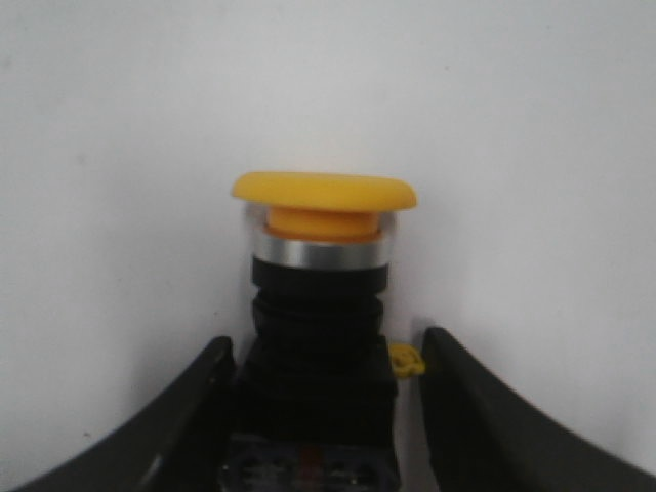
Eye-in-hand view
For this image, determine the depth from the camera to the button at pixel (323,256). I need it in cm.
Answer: Maybe 9.2 centimetres.
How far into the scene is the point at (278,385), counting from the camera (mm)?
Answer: 94 millimetres, roughly.
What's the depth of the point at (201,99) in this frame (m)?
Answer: Depth: 0.118 metres.
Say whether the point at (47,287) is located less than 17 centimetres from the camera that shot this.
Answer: yes
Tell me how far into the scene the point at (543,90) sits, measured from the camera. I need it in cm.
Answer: Maybe 12.4 centimetres.
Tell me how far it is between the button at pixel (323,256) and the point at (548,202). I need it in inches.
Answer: About 2.6 inches apart.
